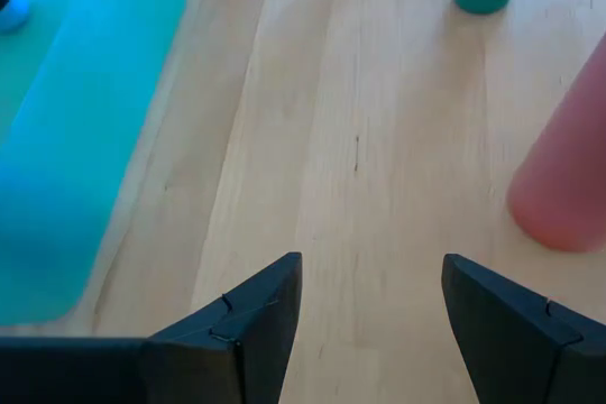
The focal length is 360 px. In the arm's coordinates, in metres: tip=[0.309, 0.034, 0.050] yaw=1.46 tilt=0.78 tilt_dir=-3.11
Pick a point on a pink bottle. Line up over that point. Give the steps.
Pink bottle: at (605, 174)
Where the gripper would land: (379, 301)
Gap right in the picture ≈ 0.071 m
Gap up in the picture ≈ 0.025 m
Picture right, in the arm's axes = (cos(yaw), sin(yaw)) = (cos(1.46), sin(1.46)) = (0.111, 0.994)
Picture up, in the arm's axes = (-sin(yaw), cos(yaw)) = (-0.994, 0.111)
Move = gap right · picture right + gap up · picture up = 0.071 · (0.111, 0.994) + 0.025 · (-0.994, 0.111) = (-0.017, 0.073) m
New position = tip + move = (0.309, 0.034) + (-0.017, 0.073) = (0.292, 0.107) m
Length of the move = √((-0.017)² + 0.073²) = 0.075 m
Lined up already (within 0.02 m)? 0.075 ≥ 0.02, so no
